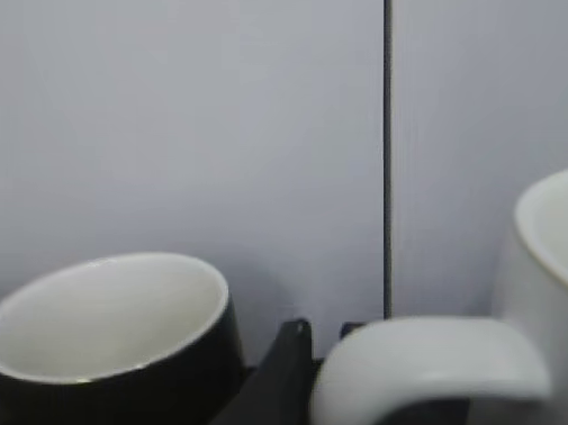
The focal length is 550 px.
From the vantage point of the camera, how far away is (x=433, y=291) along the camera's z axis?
12.30 inches

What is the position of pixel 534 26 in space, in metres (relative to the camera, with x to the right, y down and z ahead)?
(0.125, -0.092, 0.271)

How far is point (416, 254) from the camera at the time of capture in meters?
0.307

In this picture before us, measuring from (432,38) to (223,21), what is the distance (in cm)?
10.3

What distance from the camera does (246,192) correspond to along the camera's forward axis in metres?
0.297

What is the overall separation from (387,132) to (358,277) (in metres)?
0.084

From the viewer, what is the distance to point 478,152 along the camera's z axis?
289mm

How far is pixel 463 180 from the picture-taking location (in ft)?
0.965

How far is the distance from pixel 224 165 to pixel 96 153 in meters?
0.065

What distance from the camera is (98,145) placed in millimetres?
290

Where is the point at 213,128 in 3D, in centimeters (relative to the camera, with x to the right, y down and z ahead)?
(-3.6, -4.3, 28.7)

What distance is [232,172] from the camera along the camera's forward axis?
294 mm

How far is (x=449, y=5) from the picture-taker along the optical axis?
0.268 m

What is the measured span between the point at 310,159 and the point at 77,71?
123 mm

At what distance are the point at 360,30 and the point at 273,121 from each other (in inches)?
2.45

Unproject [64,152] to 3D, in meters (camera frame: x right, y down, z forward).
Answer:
(-0.112, -0.031, 0.291)

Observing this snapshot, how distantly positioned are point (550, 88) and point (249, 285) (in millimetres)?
192

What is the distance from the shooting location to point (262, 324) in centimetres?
32.1
